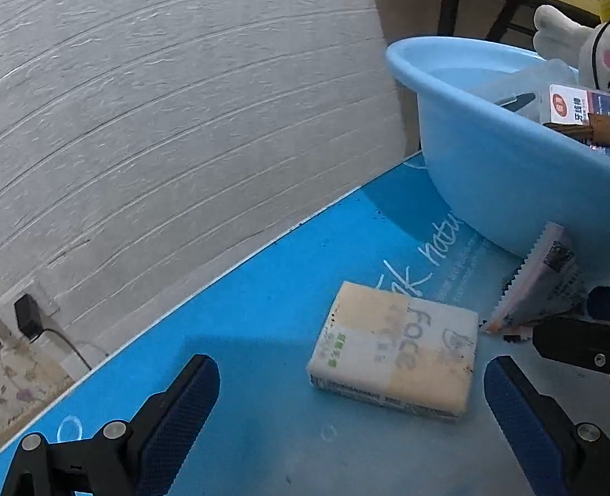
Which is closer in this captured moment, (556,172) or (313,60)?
(556,172)

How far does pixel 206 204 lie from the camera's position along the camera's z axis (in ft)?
2.133

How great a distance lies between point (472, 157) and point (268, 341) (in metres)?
0.132

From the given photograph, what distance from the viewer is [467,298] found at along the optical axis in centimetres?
16.2

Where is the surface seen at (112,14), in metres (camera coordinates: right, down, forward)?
(-0.286, -0.326, 0.340)

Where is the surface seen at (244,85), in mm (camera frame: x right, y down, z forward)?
(-115, -288, 556)

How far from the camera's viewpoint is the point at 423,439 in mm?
115

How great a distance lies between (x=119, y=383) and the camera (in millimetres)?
145

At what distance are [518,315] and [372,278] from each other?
3.06 inches

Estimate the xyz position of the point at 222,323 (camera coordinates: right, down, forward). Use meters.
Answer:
(-0.042, 0.037, 0.167)

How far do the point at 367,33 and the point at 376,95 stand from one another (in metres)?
0.170

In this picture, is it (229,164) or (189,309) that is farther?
(229,164)

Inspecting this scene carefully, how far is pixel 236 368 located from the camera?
14.8 cm

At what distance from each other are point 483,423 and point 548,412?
0.059 metres

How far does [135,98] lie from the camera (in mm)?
447

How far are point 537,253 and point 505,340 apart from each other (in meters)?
0.045

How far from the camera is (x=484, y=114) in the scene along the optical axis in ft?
0.360

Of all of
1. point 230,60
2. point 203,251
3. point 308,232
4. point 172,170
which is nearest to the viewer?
point 308,232

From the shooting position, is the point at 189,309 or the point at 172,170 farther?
the point at 172,170

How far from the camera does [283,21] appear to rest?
1.697 feet

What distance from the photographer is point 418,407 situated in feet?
0.370

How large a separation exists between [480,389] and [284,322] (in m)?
0.097

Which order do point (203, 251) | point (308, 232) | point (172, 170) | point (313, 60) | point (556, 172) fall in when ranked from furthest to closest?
point (203, 251) → point (313, 60) → point (172, 170) → point (308, 232) → point (556, 172)
